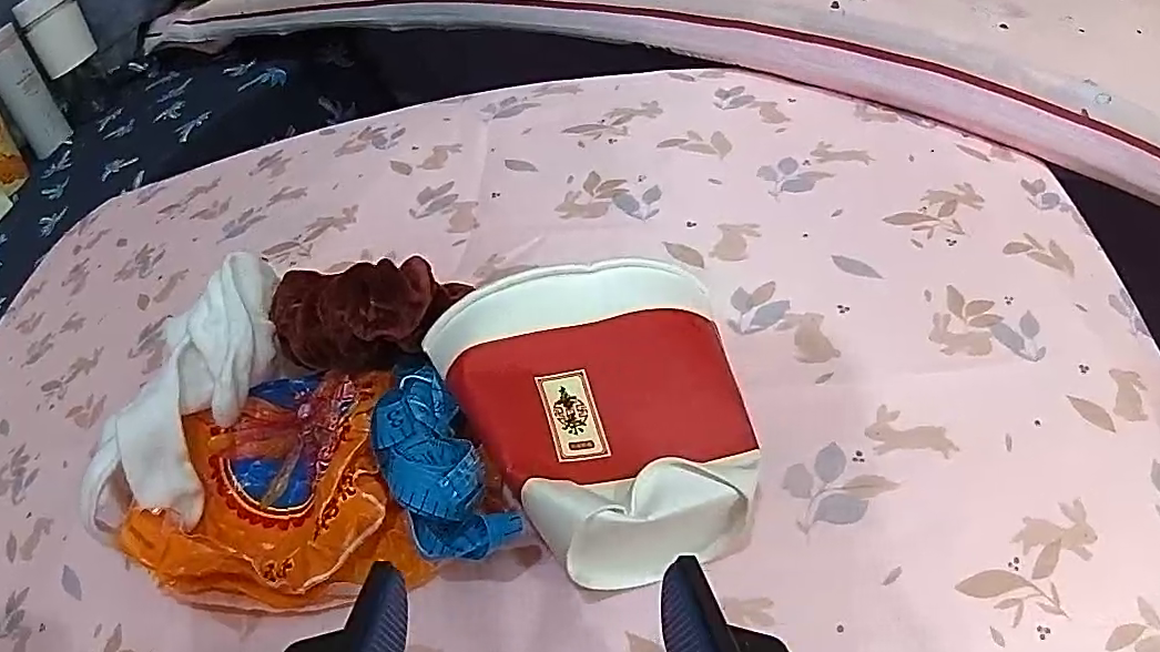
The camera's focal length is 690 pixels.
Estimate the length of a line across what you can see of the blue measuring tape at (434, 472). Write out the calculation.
Physical size ≈ 5.3 cm
Edge pixels: (389, 391), (484, 557)
Size in pixels = √((484 − 389)² + (557 − 391)²) = 191 px
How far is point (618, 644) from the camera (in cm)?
17.3
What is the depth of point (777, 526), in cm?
18.2
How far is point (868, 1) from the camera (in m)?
0.28
